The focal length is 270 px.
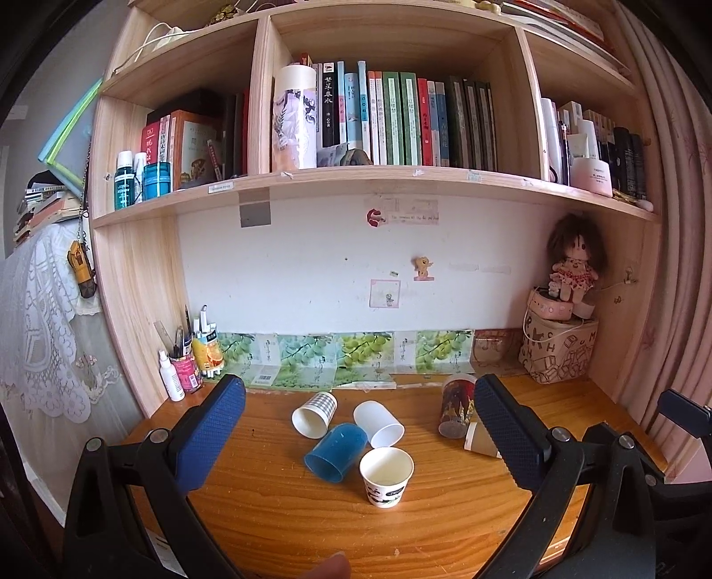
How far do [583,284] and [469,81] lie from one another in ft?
1.715

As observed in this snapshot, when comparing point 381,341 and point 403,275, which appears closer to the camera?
point 403,275

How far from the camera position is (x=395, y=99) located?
15.19 inches

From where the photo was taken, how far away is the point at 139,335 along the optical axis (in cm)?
47.2

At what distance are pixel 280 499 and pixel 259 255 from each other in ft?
1.755

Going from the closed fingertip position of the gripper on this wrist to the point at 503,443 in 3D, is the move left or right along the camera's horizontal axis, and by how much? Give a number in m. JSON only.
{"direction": "right", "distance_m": 0.052}

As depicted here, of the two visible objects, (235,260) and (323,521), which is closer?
(323,521)

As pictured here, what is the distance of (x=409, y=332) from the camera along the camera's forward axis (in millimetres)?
686

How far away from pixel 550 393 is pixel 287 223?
0.771 metres

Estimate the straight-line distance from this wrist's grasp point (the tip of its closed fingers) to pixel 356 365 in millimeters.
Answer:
608

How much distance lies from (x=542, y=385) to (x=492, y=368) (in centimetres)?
15.5

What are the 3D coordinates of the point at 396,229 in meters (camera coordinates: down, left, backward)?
(-0.156, -0.090, -0.612)

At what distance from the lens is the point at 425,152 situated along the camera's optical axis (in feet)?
1.379

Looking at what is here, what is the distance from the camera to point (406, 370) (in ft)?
2.286

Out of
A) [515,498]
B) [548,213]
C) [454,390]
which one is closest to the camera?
[515,498]

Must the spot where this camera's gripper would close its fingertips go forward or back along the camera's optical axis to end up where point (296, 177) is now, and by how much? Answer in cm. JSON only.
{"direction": "forward", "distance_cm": 17.4}

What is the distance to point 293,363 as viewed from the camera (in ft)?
2.381

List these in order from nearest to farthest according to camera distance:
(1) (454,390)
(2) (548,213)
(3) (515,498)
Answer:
(3) (515,498) → (1) (454,390) → (2) (548,213)

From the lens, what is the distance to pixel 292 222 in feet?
2.017

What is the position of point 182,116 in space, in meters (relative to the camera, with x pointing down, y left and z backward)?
(-0.388, 0.374, -0.399)

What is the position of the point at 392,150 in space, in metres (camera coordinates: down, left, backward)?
(-0.251, -0.060, -0.418)

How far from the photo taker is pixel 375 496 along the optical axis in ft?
1.013

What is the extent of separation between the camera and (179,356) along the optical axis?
558mm

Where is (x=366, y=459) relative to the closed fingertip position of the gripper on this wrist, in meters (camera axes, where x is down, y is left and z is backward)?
(0.190, -0.013, -0.203)

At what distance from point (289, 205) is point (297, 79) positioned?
1.105ft

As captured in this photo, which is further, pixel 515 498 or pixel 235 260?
pixel 235 260

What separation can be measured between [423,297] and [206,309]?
0.588m
